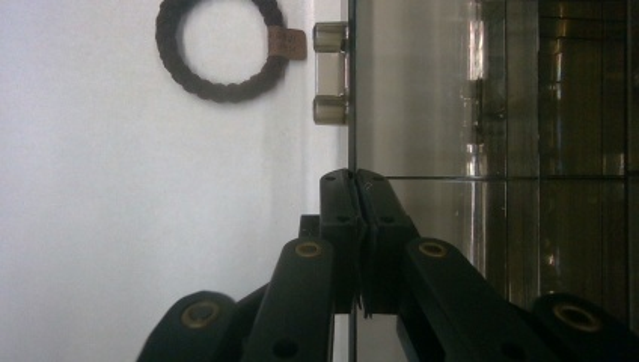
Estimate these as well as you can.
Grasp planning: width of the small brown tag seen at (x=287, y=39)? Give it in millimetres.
Something like 17mm.
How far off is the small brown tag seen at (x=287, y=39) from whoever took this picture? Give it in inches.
Roughly 5.9in.
